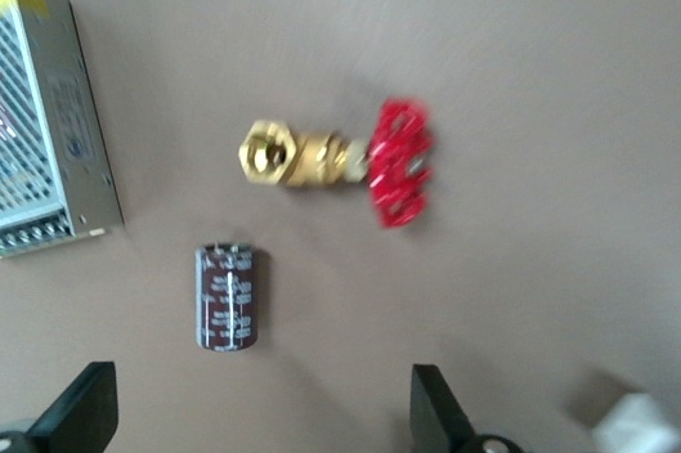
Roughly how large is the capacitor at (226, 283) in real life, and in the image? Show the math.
Real size ≈ 5.1 cm
Edges: (226, 243), (226, 351)
Apparent size = 351 − 243 = 108 px
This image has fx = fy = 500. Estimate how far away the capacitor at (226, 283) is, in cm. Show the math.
Distance from the camera = focal length × real size ÷ apparent size = 500 × 5.1 ÷ 108 = 23.6 cm
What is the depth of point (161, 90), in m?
0.26
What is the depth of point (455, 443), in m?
0.11
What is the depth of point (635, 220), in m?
0.20
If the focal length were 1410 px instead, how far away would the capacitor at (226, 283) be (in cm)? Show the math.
Distance from the camera = focal length × real size ÷ apparent size = 1410 × 5.1 ÷ 108 = 66.6 cm
